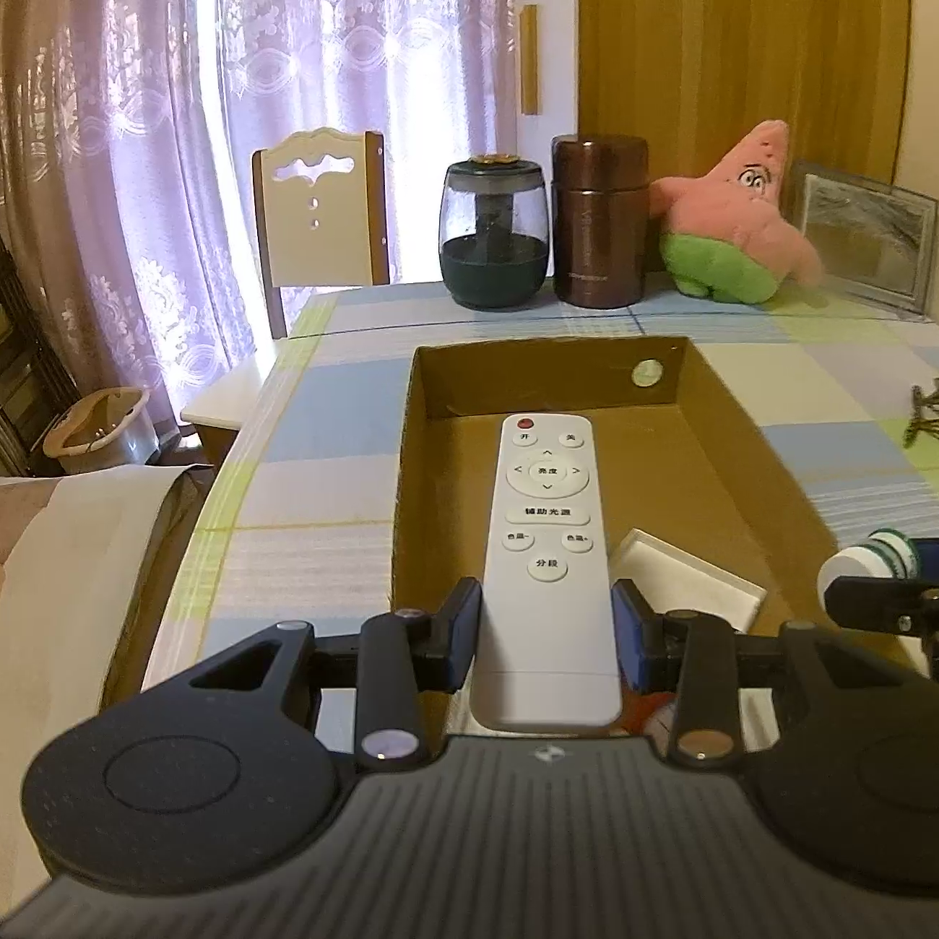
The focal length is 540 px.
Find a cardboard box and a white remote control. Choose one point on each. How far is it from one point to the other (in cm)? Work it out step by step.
Cardboard box: pixel (549, 361), depth ≈ 40.3 cm
White remote control: pixel (548, 549), depth ≈ 16.3 cm
Gap in the image plane ≈ 10.0 cm
Depth gap = 40.3 - 16.3 = 24.0 cm
Distance = √(gap in the image plane² + depth gap²) = √(10.0² + 24.0²) = 26.0 cm
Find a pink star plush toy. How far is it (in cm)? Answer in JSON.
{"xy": [737, 217], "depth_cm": 52.9}
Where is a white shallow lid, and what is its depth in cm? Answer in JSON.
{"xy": [693, 578], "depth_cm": 29.9}
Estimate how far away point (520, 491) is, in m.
0.185
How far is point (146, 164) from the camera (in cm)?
103.6
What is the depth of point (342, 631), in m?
0.267
